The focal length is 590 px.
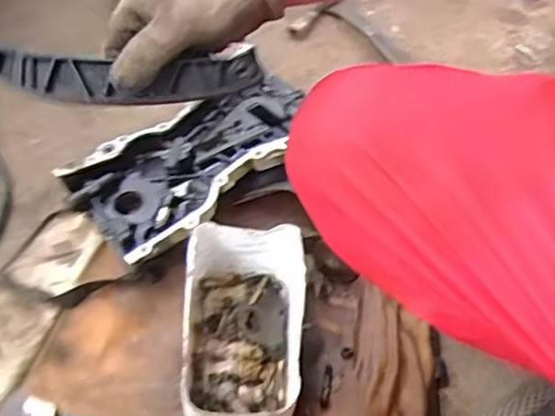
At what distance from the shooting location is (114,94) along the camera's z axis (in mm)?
425

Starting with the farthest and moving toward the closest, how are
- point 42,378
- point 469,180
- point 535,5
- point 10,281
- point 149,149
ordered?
point 535,5 → point 149,149 → point 10,281 → point 42,378 → point 469,180

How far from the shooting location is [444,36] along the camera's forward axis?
1098mm

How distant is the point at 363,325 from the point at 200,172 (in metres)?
0.288

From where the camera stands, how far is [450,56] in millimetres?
1090

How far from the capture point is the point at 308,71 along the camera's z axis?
102.3 centimetres

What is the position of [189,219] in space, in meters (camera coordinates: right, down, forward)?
(-0.105, 0.014, 0.703)

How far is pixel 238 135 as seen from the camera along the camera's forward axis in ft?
2.732

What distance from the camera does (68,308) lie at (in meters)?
0.685

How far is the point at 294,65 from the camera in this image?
1.005 m

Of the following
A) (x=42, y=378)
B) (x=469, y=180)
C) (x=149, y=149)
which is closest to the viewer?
(x=469, y=180)

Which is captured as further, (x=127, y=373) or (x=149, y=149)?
(x=149, y=149)

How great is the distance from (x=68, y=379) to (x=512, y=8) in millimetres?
1011

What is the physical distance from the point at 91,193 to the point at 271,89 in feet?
1.010

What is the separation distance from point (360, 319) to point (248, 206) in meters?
0.218

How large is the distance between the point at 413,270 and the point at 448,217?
0.048m

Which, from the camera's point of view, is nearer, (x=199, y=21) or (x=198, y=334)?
(x=199, y=21)

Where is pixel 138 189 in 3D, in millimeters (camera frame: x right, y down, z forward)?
(-186, -25, 790)

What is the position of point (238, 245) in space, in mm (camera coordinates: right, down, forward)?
(-46, 44, 698)

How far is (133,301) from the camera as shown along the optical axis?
0.706m

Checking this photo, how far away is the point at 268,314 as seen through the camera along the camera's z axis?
697 millimetres

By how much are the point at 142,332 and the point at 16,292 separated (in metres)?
0.167

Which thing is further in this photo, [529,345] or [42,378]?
[42,378]
